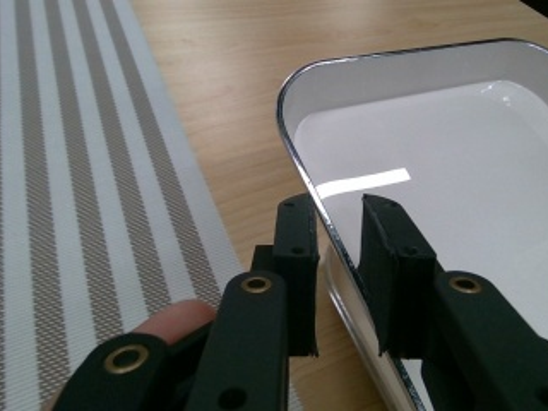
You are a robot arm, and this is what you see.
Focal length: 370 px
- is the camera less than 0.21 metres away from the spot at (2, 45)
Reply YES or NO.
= NO
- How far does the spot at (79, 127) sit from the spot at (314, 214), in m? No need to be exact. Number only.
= 0.21
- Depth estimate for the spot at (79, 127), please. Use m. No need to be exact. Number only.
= 0.25
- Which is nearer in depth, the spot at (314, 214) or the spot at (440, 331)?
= spot at (440, 331)
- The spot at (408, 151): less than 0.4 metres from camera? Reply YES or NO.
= YES
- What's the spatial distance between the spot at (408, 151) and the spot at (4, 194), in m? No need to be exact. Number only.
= 0.22
